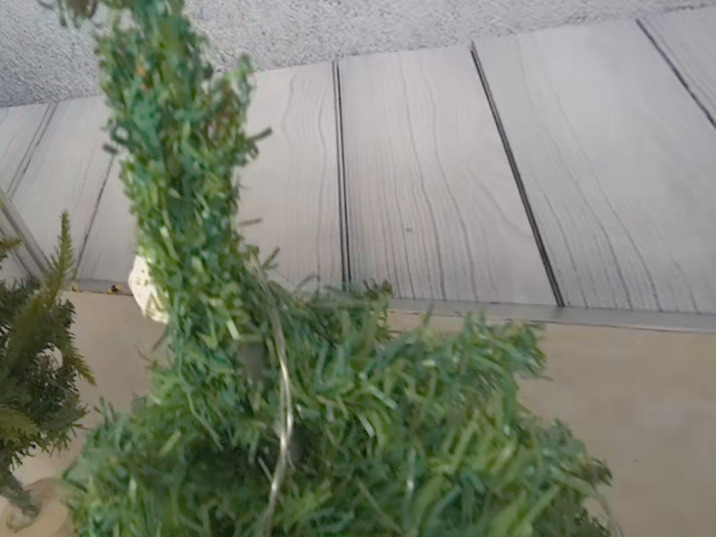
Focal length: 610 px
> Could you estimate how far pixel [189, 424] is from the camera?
17.6 centimetres.
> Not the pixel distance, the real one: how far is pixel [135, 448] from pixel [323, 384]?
6.0 centimetres.
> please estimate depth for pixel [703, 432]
49.8 centimetres.
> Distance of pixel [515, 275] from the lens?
64.3 centimetres.
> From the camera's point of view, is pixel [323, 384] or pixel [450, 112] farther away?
Pixel [450, 112].
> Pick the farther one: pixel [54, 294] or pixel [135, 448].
Pixel [54, 294].
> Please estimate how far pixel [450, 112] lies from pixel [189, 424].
46.3 centimetres.
